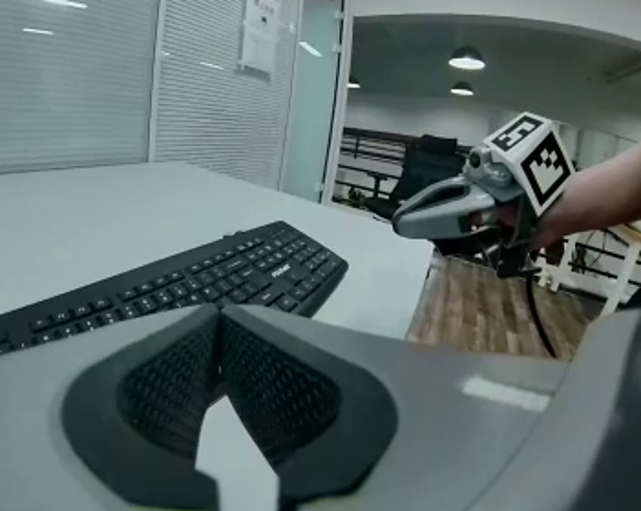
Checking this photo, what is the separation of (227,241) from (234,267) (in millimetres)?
52

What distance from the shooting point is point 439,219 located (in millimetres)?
297

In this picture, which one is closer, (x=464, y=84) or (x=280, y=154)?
(x=280, y=154)

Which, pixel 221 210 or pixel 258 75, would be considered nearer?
pixel 221 210

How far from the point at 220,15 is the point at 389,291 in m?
1.265

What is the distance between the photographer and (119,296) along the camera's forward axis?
212 mm

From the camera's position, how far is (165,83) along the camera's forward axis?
77.7cm

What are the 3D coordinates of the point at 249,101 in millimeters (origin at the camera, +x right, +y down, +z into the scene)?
(-333, -795, 1250)

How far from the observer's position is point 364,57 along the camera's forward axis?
323.2cm

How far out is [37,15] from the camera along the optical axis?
27.6 centimetres

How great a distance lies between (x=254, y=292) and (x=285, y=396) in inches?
8.70

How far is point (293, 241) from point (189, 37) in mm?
1003

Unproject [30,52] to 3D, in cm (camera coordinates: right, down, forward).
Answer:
(-74.2, -50.9, 31.6)

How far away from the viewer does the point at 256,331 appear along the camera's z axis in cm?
9.8

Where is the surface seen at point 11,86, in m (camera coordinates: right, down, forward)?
(-0.784, -0.400, 0.320)

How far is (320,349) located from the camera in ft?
0.291

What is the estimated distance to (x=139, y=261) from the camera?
33.7 cm

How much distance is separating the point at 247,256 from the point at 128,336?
27.7 centimetres

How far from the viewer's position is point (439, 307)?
7.259 ft

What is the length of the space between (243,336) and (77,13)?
990mm

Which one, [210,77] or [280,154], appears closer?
[210,77]

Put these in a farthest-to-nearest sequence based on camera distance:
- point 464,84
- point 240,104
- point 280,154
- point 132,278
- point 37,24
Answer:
point 464,84 → point 280,154 → point 240,104 → point 37,24 → point 132,278

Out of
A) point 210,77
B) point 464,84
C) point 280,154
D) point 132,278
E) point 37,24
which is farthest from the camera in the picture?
point 464,84
